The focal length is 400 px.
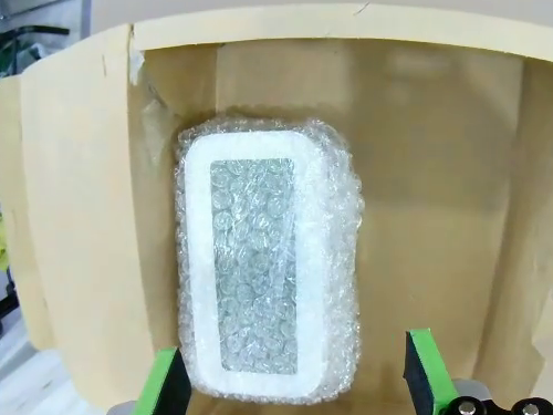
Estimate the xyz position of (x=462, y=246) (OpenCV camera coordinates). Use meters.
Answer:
(0.109, 0.022, 0.218)

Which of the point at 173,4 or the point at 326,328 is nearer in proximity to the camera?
the point at 326,328

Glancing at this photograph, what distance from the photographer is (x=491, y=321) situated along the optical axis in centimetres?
21.7

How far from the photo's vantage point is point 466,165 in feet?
0.679

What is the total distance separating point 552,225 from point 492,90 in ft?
0.273

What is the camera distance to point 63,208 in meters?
0.207

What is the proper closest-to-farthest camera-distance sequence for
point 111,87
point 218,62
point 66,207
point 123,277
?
point 111,87 → point 123,277 → point 66,207 → point 218,62

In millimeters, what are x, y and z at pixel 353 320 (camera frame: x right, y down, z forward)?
(41, 59, 204)

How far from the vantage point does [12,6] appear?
4.282ft

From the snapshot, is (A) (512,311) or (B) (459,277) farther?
(B) (459,277)

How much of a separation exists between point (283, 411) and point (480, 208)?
185 mm

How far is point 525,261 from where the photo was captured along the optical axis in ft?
0.581

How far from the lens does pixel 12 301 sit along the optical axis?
1438 mm

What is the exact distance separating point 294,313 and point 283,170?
6.7cm

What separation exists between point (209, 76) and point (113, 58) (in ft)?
0.237

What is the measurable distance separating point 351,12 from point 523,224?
14.3 centimetres

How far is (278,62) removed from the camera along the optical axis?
8.62 inches

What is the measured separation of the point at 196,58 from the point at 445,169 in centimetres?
14.8

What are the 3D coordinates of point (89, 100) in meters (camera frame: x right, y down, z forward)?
(-0.088, -0.051, 0.171)

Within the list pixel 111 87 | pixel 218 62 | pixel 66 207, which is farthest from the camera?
pixel 218 62

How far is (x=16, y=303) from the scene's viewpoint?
1.447 meters

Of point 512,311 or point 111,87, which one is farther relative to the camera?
point 512,311

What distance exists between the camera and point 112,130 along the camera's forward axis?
0.164 meters
